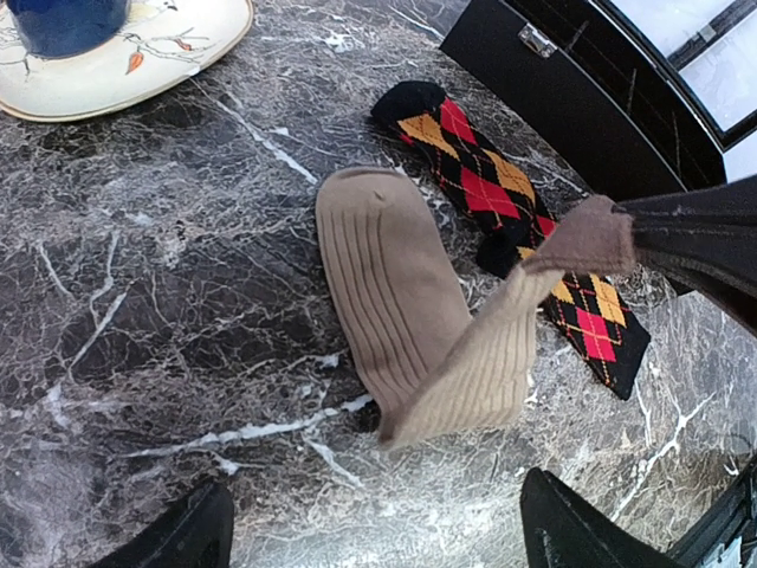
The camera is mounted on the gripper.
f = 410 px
### Operator question: is the black case at (556,107) on the right of the gripper? Return a boolean.
true

### Advance the TCP 5 inches along its approach direction: would it remain short of the black case at (556,107)? Return a boolean.
true

### How far must the jaws travel forward to reach the level of the shiny metal latch at (536,40)? Report lengths in inches.
around 10.0 inches

### fingertips to the argyle sock at (497,189), full move in tool frame pls
Report lengths in inches.
right: 3.4 inches / up: 1.5 inches / forward: 8.3 inches

### Before grasping the shiny metal latch at (536,40), what lateral and vertical alignment move is needed? Report lengths in inches.
right: 5.0 inches / up: 6.2 inches

### which way in the cam pic up or down so the jaws face the black case at (556,107)
up

